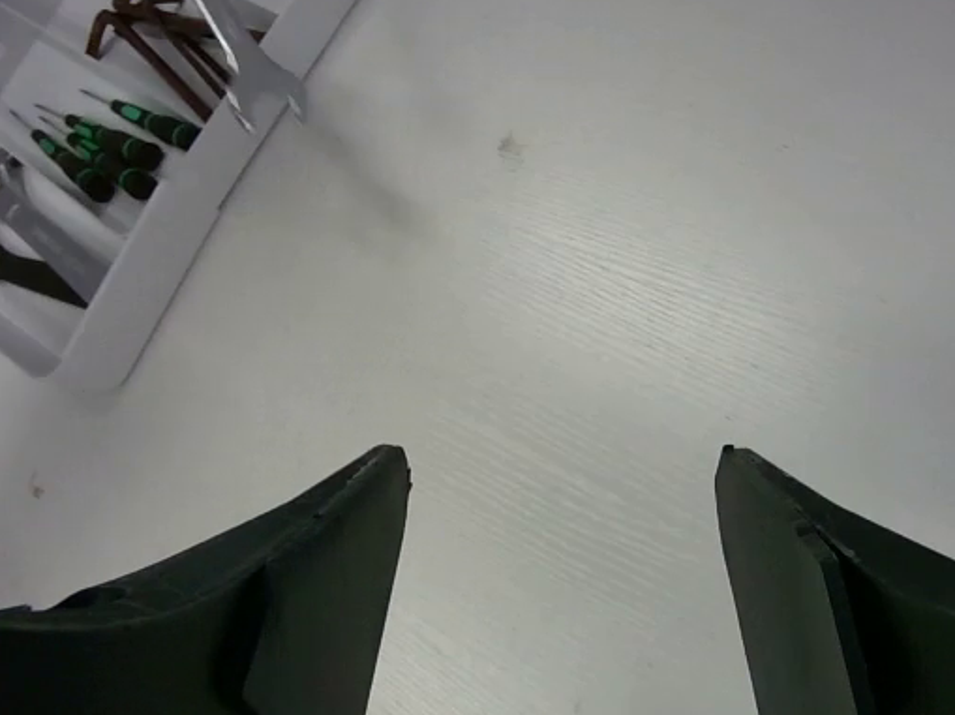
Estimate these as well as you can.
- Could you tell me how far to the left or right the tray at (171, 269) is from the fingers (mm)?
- Left 230 mm.
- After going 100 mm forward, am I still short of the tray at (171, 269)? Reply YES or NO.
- YES.
